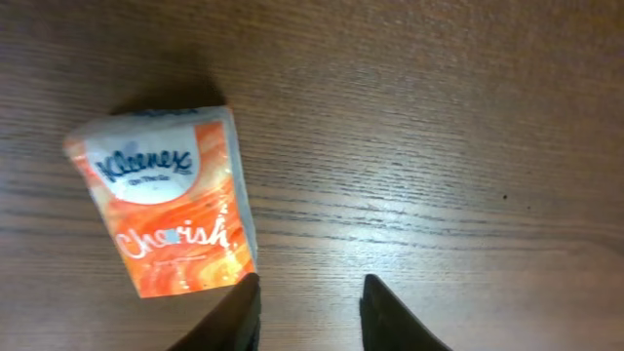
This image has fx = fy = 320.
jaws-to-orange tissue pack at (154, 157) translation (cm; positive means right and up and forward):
-4.9, 3.4, 2.1
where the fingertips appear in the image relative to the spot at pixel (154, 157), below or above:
below
